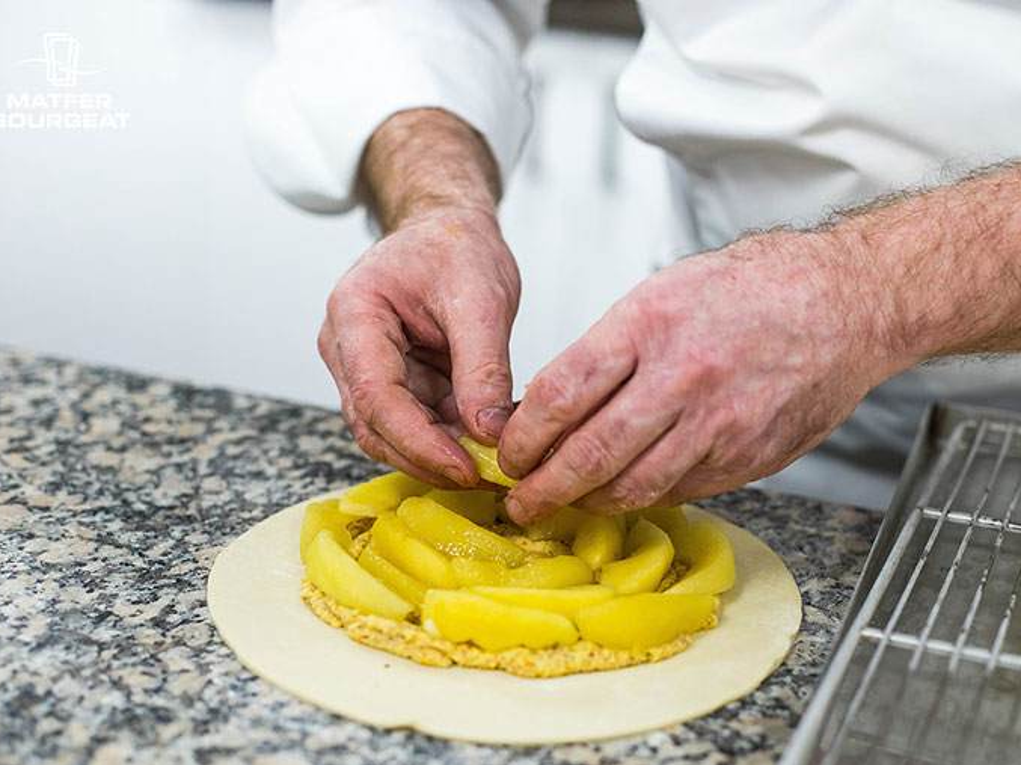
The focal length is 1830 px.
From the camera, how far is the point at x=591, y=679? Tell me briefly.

The depth of the point at x=591, y=679 is 31.7 in.

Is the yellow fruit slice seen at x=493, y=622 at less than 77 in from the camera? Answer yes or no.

Yes

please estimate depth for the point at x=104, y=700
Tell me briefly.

The point at x=104, y=700 sits 30.1 in from the camera.

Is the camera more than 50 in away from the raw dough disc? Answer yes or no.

No

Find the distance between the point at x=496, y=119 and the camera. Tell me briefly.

Along the camera's viewing axis, the point at x=496, y=119 is 46.7 in out.

